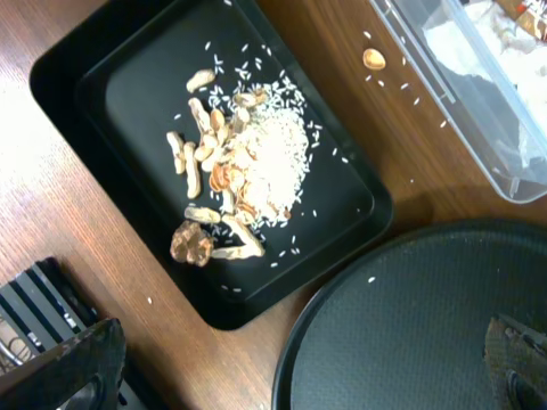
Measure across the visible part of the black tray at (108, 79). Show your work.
Real size ≈ 19.3 cm
Edges: (119, 207), (304, 75)
Size in the image = sqrt((304 - 119)^2 + (207 - 75)^2) = 227 px
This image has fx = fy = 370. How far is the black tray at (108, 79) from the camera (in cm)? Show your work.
Depth = focal length * real size / size in the image = 370 * 19.3 / 227 = 31.5 cm
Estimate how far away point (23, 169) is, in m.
0.341
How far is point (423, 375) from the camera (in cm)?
34.8
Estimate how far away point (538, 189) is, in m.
0.323
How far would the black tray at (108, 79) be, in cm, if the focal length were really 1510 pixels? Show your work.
Depth = focal length * real size / size in the image = 1510 * 19.3 / 227 = 128.4 cm
